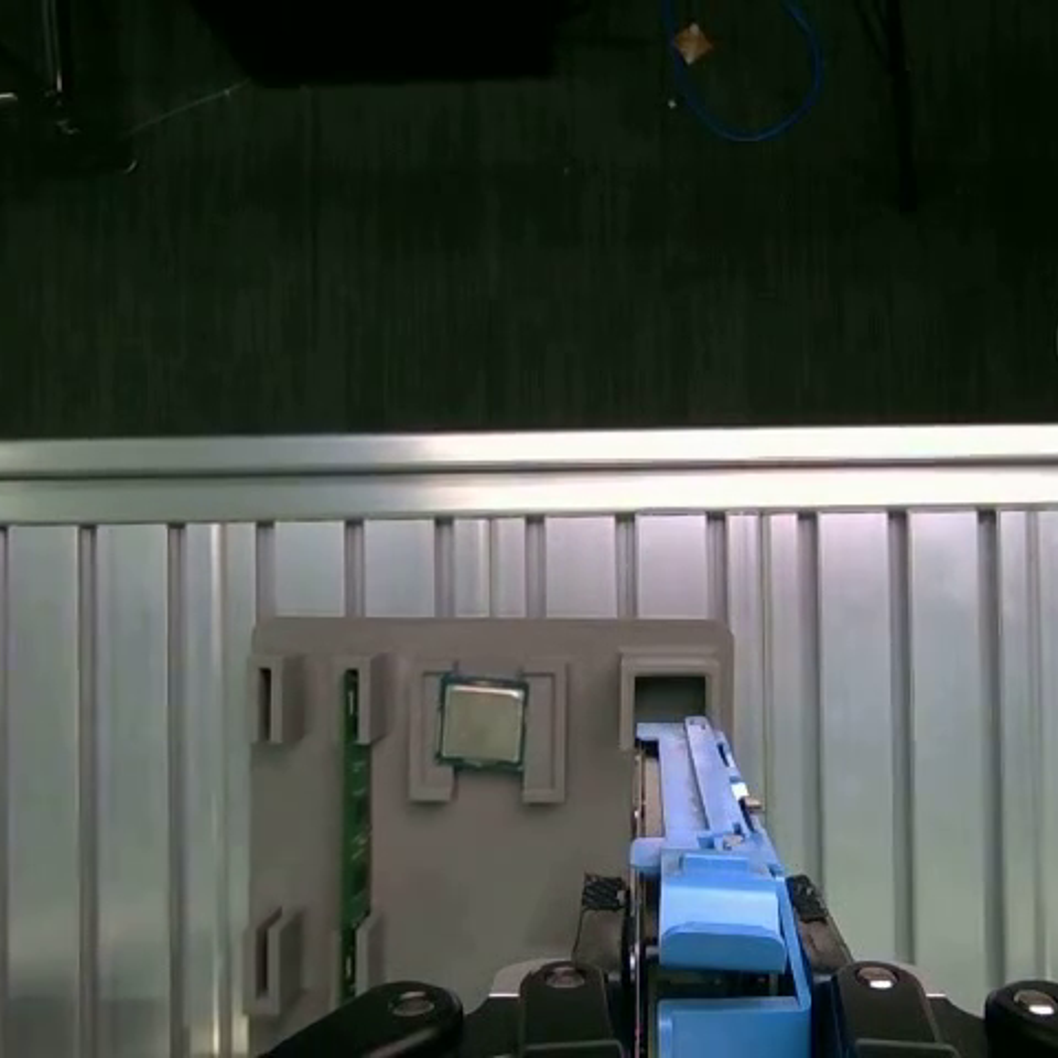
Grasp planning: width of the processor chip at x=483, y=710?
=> roughly 3.4 centimetres
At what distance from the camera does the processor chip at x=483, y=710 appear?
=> Roughly 35.8 centimetres from the viewpoint.
